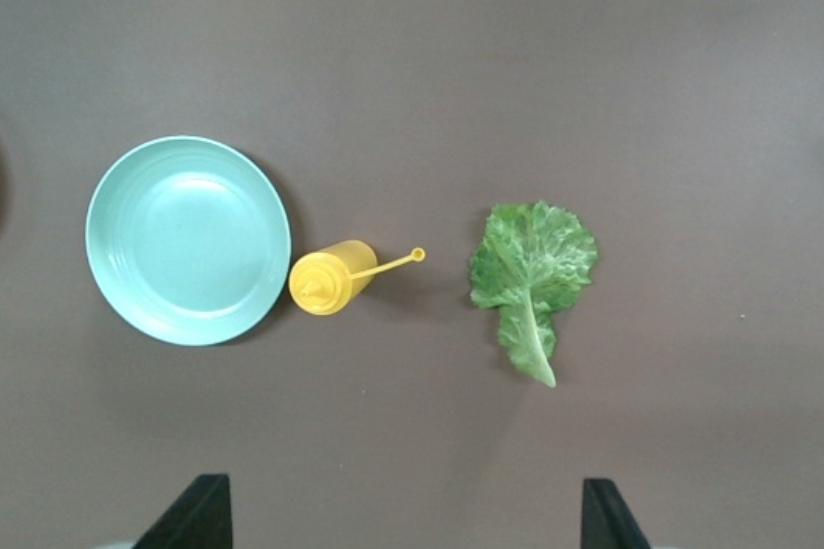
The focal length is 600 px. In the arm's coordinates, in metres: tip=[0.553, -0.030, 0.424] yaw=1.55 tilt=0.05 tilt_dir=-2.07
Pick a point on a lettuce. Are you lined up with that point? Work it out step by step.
Lettuce: pixel (535, 256)
Where the gripper would land: (455, 293)
Gap right in the image ≈ 0.076 m
Gap up in the image ≈ 0.037 m
Image right, in the arm's axes = (cos(yaw), sin(yaw)) = (cos(1.55), sin(1.55)) = (0.021, 1.000)
Image up, in the arm's axes = (-sin(yaw), cos(yaw)) = (-1.000, 0.021)
Move = gap right × image right + gap up × image up = 0.076 × (0.021, 1.000) + 0.037 × (-1.000, 0.021) = (-0.035, 0.077) m
New position = tip + move = (0.553, -0.030) + (-0.035, 0.077) = (0.518, 0.047) m
Distance to move = √((-0.035)² + 0.077²) = 0.085 m
Lined up (within 0.02 m)? 0.085 ≥ 0.02, so no
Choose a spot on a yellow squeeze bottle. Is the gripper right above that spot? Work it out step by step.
Yellow squeeze bottle: pixel (332, 275)
Where the gripper would land: (455, 293)
Gap right in the image ≈ -0.086 m
Gap up in the image ≈ 0.033 m
Image right, in the arm's axes = (cos(yaw), sin(yaw)) = (cos(1.55), sin(1.55)) = (0.021, 1.000)
Image up, in the arm's axes = (-sin(yaw), cos(yaw)) = (-1.000, 0.021)
Move = gap right × image right + gap up × image up = -0.086 × (0.021, 1.000) + 0.033 × (-1.000, 0.021) = (-0.035, -0.085) m
New position = tip + move = (0.553, -0.030) + (-0.035, -0.085) = (0.518, -0.115) m
Distance to move = √((-0.035)² + (-0.085)²) = 0.092 m
Lined up (within 0.02 m)? 0.092 ≥ 0.02, so no
